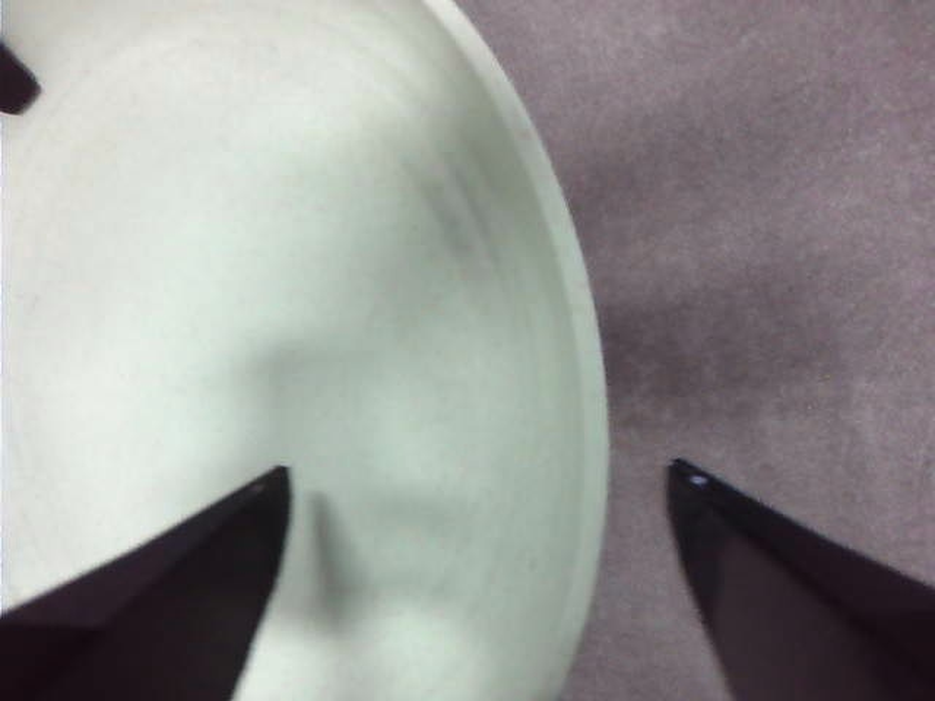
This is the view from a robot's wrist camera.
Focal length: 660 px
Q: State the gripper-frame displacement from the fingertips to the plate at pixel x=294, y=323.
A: Left 40 mm, up 27 mm and forward 22 mm
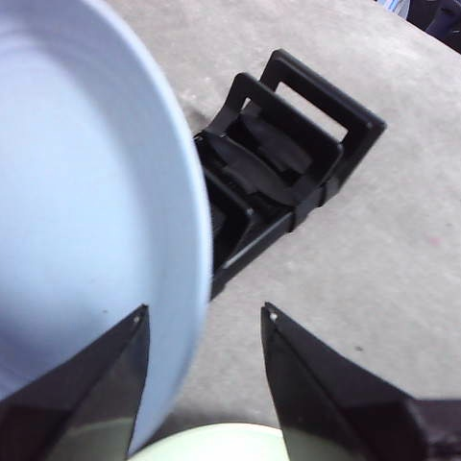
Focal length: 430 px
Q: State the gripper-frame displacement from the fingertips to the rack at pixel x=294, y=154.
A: Right 75 mm, up 4 mm and forward 253 mm
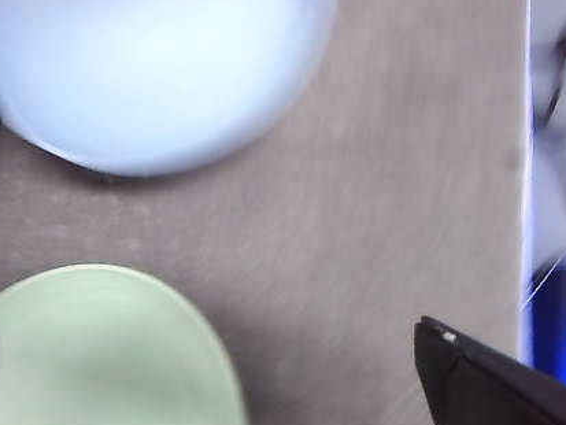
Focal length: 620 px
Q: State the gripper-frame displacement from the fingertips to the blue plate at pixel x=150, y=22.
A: Left 40 mm, up 46 mm and forward 341 mm
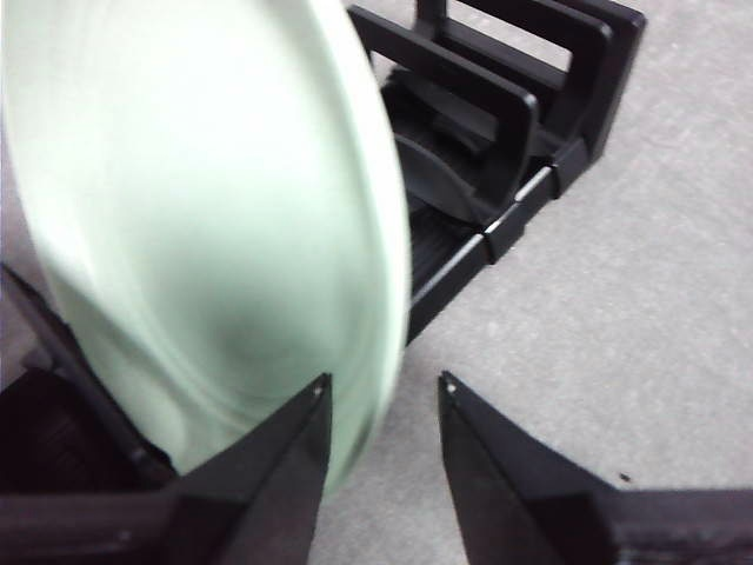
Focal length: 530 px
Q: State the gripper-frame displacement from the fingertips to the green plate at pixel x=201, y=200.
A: Left 62 mm, up 35 mm and forward 64 mm
